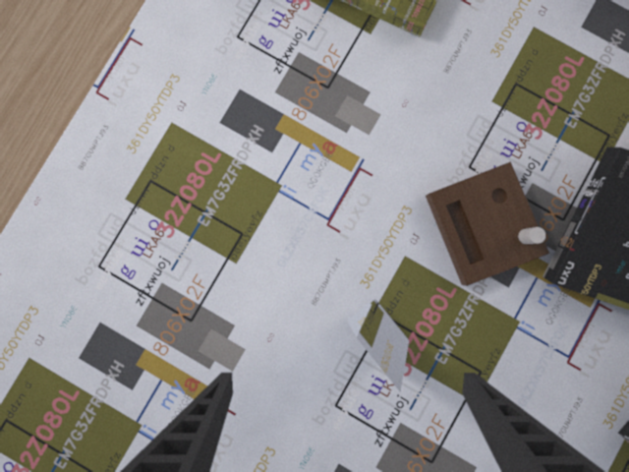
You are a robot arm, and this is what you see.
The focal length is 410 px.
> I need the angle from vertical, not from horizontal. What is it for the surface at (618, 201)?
74°
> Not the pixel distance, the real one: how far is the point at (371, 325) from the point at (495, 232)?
5.0 in
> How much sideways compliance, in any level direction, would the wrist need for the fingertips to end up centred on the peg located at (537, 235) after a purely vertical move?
6.6 in
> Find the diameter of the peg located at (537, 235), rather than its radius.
0.5 in
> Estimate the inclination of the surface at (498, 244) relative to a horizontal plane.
0°
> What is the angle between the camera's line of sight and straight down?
3°
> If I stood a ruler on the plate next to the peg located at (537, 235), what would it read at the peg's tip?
0.7 in
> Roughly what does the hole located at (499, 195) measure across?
0.5 in
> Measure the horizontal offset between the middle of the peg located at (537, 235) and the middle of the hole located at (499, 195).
1.5 in
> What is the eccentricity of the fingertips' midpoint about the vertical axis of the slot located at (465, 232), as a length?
4.9 in
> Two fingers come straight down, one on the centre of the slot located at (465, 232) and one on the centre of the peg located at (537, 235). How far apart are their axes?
1.9 in
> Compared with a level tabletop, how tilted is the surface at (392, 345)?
69°
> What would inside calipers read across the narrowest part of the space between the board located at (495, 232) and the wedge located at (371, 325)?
2.4 in
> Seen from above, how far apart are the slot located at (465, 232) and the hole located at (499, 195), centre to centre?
1.6 in
